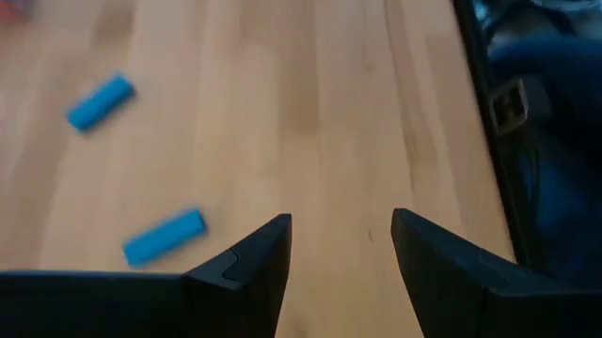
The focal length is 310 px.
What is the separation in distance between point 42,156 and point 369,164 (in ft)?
1.18

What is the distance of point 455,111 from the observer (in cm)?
35.6

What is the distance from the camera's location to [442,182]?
327 mm

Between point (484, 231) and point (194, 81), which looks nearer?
point (484, 231)

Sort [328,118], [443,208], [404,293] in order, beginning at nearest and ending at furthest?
1. [404,293]
2. [443,208]
3. [328,118]

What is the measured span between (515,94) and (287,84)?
246 mm

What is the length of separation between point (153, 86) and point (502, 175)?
41.0 centimetres

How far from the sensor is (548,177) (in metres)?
0.32

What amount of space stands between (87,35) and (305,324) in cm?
43.4

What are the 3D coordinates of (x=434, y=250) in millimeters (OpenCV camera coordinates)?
(32, 20, 76)

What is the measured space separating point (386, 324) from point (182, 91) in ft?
1.10

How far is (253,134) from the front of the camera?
342 mm

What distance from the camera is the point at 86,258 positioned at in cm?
29.7

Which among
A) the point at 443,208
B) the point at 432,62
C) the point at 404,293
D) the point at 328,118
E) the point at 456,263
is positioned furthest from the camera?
the point at 432,62

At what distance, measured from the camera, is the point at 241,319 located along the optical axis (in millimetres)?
53

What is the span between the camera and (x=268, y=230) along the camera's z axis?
85 millimetres

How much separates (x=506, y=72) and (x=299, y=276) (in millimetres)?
339

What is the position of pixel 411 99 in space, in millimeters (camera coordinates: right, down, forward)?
(128, -87, 360)

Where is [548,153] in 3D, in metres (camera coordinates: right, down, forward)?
(0.262, -0.020, 0.321)

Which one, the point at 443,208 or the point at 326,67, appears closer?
the point at 443,208

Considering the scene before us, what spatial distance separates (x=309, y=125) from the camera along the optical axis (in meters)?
0.35

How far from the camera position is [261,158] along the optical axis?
1.093 feet

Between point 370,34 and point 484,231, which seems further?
point 370,34
